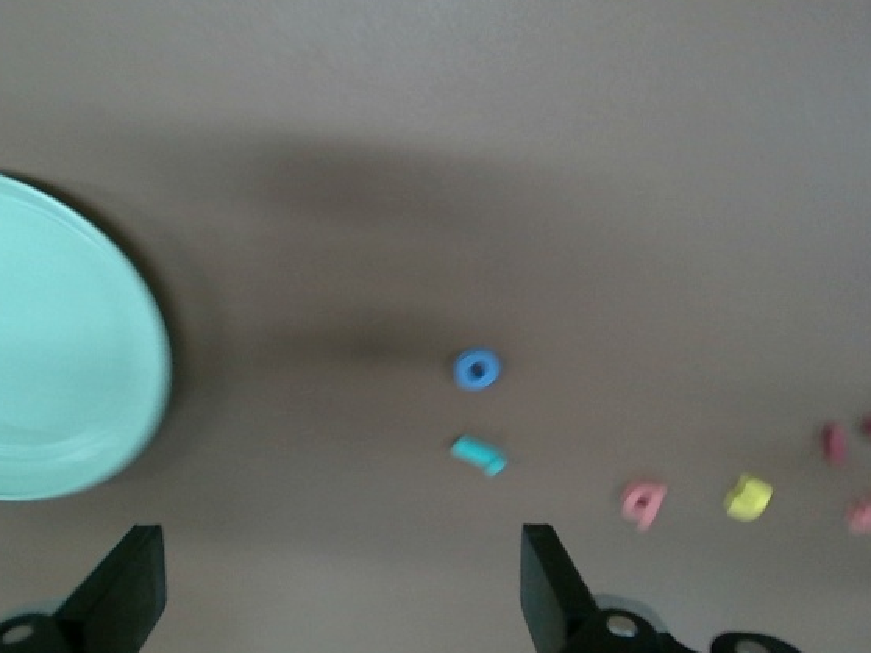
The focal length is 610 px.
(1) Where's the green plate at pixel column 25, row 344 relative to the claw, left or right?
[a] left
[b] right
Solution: [a] left
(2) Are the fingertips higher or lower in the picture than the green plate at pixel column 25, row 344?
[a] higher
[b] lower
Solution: [b] lower
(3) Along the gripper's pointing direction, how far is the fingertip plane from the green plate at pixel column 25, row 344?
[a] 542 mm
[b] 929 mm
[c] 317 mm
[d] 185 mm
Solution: [d] 185 mm
